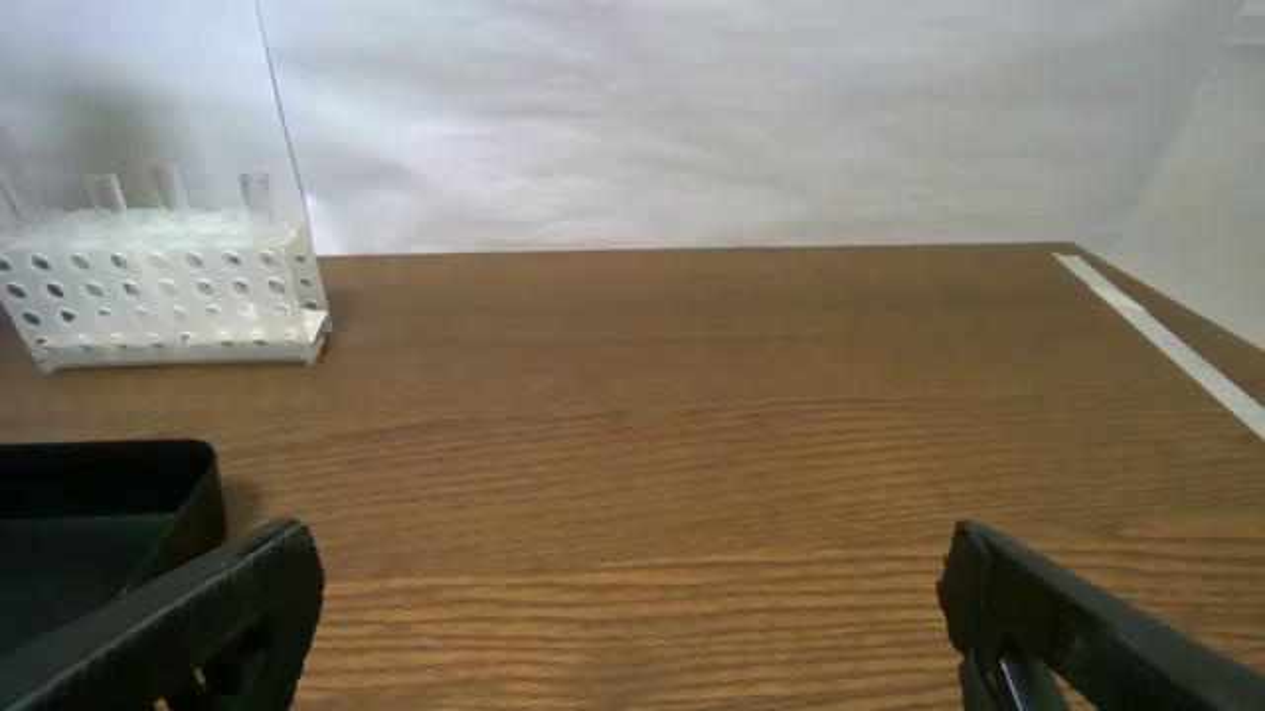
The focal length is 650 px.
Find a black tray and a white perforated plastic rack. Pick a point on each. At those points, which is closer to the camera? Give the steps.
Black tray: pixel (111, 504), depth ≈ 31.9 cm
White perforated plastic rack: pixel (143, 287), depth ≈ 41.2 cm
Comparison: 31.9 < 41.2
Closer: black tray
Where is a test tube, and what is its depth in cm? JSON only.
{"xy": [165, 174], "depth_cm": 54.8}
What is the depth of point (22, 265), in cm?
39.7
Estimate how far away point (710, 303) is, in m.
0.54
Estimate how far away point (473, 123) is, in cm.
55.6
